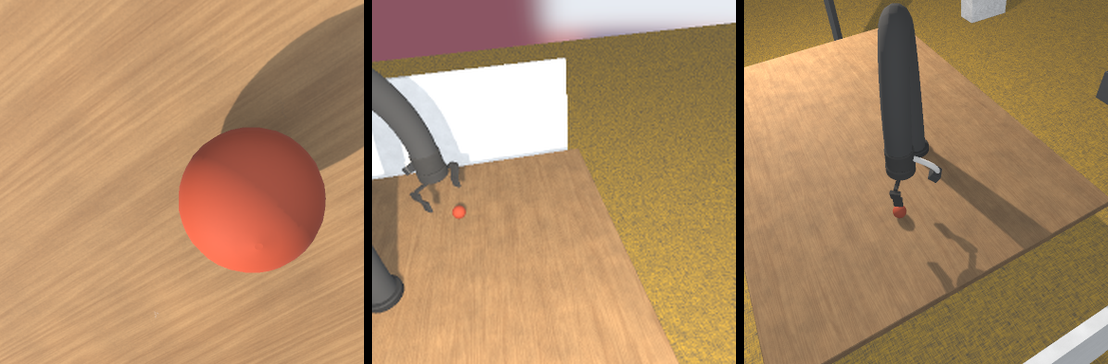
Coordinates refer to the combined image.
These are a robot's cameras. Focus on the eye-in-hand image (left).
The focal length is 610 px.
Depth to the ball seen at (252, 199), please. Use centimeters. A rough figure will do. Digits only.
15
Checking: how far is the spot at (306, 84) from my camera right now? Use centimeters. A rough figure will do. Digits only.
17
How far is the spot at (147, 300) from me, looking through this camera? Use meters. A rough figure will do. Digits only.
0.22
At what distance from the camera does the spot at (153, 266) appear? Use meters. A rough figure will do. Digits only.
0.21
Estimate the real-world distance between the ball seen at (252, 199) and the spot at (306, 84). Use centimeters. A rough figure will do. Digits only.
4
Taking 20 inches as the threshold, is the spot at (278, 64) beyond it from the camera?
no
